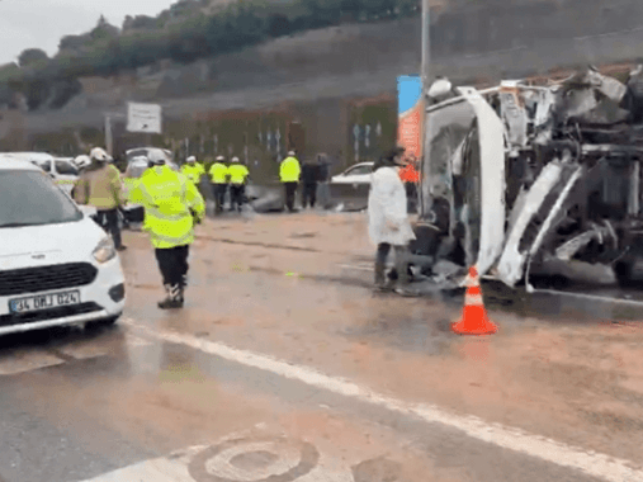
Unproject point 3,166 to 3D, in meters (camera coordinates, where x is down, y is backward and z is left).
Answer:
(-0.68, -7.74, 2.89)

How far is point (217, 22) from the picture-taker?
57948mm

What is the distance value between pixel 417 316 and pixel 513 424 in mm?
3050

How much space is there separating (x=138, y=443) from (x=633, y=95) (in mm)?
5944

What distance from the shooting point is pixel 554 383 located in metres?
5.24

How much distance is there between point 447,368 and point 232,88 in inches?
1785

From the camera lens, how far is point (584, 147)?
799 cm

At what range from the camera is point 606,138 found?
8.16 meters

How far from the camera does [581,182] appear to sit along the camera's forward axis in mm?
7993

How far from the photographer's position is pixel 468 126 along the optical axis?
27.6ft

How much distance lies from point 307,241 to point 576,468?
35.5 ft

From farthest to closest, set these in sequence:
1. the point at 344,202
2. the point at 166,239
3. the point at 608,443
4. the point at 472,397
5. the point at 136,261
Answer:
1. the point at 344,202
2. the point at 136,261
3. the point at 166,239
4. the point at 472,397
5. the point at 608,443

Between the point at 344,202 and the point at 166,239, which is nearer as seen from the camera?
the point at 166,239

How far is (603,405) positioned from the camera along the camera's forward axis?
4.79 metres

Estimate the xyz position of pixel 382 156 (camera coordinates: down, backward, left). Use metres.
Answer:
(-0.89, -8.70, -0.64)

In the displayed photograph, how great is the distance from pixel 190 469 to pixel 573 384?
8.26 ft

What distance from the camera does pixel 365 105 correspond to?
3520 cm

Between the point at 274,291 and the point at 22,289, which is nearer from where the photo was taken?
the point at 22,289

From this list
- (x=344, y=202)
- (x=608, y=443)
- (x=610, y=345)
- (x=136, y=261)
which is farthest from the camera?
(x=344, y=202)

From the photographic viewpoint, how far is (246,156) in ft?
135

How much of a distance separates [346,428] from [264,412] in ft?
1.86

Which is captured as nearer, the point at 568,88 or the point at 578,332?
the point at 578,332

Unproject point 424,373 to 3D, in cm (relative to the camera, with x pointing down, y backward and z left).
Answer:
(90, -558, -70)
